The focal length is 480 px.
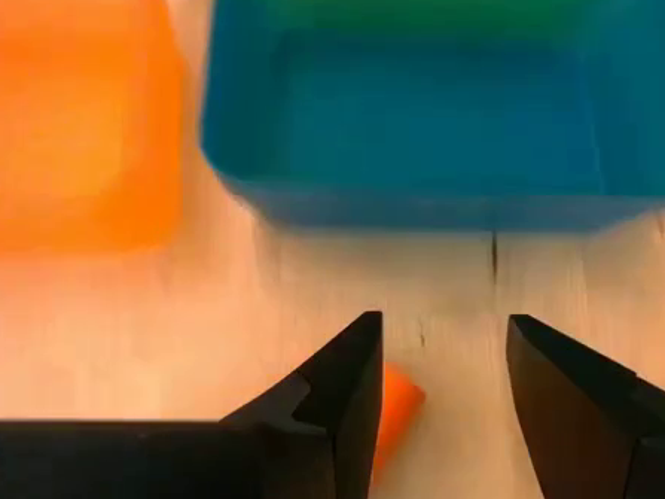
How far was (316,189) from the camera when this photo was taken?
167 millimetres

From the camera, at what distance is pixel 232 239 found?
0.22 m

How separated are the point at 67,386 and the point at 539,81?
0.26 m

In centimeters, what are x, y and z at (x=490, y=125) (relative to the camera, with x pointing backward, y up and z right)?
(-23.4, 6.2, 7.9)

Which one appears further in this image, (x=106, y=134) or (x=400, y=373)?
(x=106, y=134)

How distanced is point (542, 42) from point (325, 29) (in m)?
0.12

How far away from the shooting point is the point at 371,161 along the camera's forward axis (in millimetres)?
227

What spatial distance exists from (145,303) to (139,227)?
0.110ft

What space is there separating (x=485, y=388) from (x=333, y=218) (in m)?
0.10

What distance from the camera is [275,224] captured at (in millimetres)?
213

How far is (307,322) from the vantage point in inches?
8.20

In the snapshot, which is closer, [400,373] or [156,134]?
[400,373]

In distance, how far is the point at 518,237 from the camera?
21.9cm

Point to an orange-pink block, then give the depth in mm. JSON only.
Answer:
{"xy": [393, 410], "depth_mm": 180}

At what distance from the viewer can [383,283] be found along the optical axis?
21.3 cm

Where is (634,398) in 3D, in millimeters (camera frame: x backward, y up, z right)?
(-61, -21, 42)

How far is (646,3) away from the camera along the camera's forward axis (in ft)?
0.66
